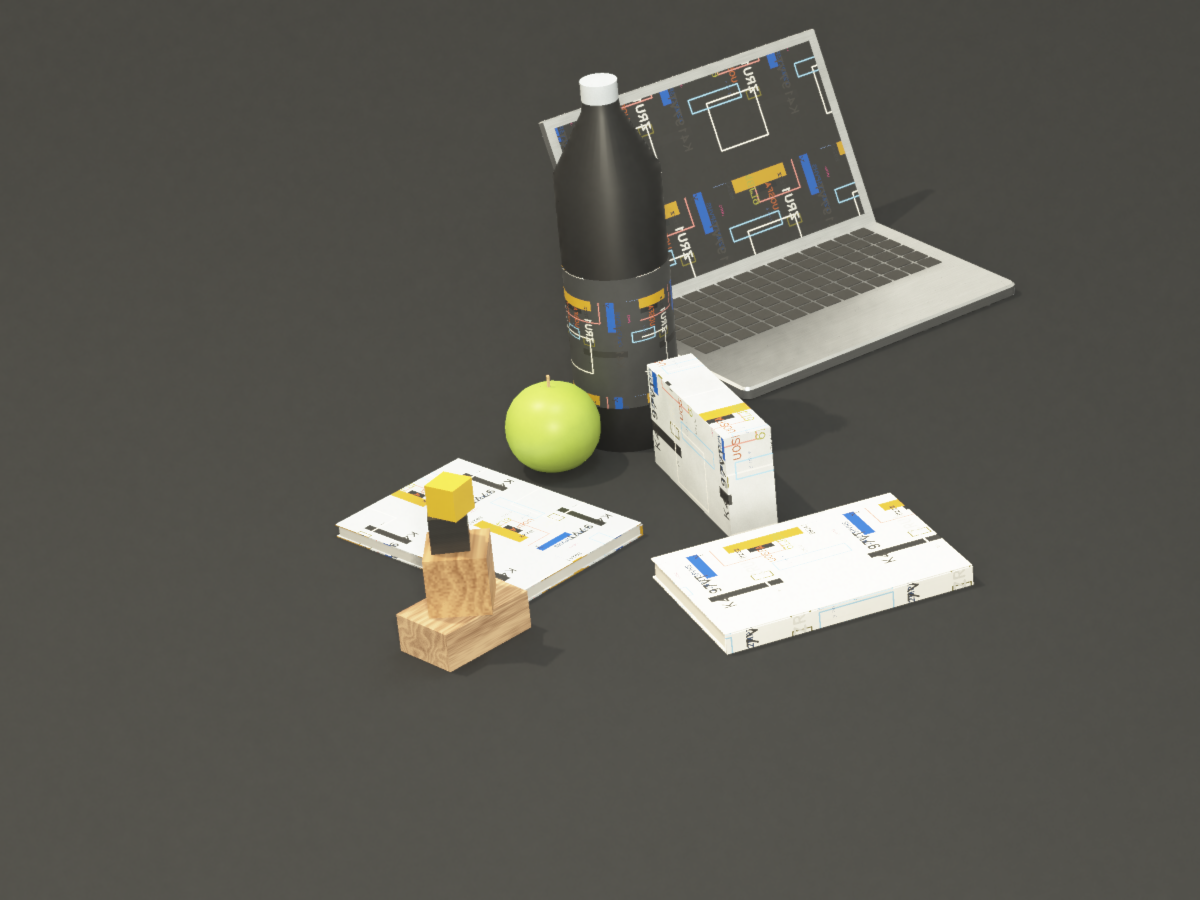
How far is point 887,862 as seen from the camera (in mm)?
2660

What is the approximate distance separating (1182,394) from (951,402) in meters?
0.190

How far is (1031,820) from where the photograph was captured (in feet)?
8.831

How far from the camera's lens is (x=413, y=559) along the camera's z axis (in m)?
3.105

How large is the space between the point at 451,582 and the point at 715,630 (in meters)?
0.201

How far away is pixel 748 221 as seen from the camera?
3.538 m

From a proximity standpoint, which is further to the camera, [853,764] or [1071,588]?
[1071,588]

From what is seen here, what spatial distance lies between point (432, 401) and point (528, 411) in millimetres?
198

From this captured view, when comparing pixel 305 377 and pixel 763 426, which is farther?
pixel 305 377

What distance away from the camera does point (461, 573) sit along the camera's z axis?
2938 mm

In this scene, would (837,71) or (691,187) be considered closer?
(691,187)

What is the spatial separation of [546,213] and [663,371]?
57.8 centimetres

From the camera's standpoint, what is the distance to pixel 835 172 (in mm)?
3587

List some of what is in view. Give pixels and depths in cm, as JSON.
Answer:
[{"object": "block", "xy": [449, 496], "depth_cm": 291.6}]

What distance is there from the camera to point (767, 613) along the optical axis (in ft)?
9.680

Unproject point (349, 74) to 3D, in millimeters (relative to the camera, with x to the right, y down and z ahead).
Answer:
(-260, -390, 4099)

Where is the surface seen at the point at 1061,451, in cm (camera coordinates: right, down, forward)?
(37.2, 0.1, 318.3)

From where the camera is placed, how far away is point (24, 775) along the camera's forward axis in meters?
2.867
